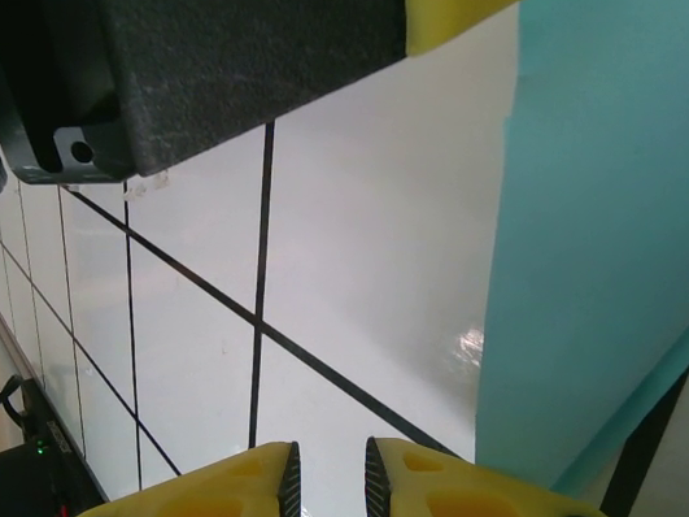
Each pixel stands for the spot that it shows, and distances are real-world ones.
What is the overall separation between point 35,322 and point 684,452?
1.437 ft

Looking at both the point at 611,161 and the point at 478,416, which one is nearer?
the point at 611,161

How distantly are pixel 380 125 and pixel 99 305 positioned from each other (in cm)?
21.6

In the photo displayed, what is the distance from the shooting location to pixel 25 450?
0.372 metres

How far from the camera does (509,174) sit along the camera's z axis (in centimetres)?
8.8

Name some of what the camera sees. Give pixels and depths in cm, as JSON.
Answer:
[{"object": "paper", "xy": [622, 220], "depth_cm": 7.6}]

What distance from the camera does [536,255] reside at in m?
0.086

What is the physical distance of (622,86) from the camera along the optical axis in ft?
0.241

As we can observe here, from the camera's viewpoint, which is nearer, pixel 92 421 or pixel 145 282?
pixel 145 282

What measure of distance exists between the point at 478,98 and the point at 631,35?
0.079 ft

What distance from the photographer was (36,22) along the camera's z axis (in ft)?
0.201

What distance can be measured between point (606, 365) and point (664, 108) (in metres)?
0.038

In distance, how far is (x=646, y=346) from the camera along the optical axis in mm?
76

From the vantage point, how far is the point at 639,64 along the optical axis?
0.235 feet

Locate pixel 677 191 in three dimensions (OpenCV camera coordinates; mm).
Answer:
(45, -9, 70)

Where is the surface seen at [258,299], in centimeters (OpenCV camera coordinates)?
(-2.5, 1.2, 15.0)

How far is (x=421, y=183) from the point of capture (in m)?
0.101

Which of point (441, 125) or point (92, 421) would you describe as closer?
point (441, 125)
